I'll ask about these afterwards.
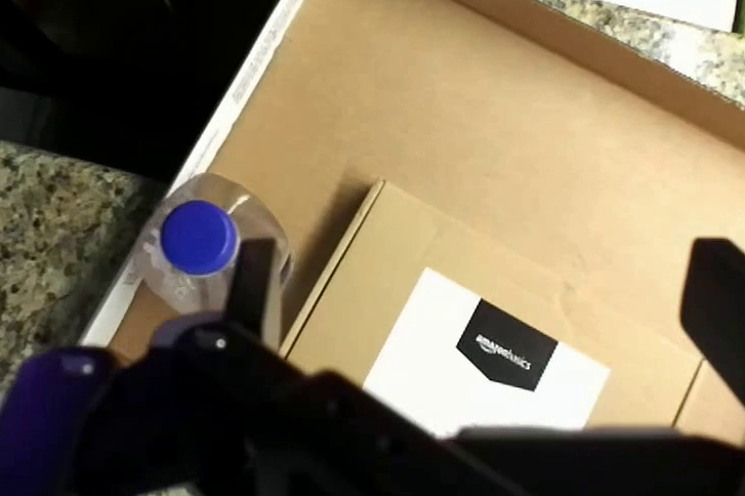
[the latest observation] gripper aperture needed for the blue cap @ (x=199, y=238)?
roughly 31 mm
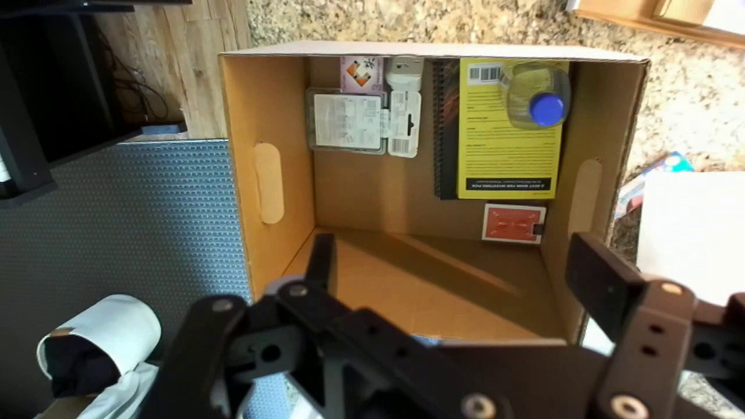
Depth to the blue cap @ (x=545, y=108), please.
That's 409 mm.
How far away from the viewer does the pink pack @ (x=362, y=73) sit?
Estimated at 582 mm.
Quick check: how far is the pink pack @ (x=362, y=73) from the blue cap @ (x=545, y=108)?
My estimate is 266 mm.
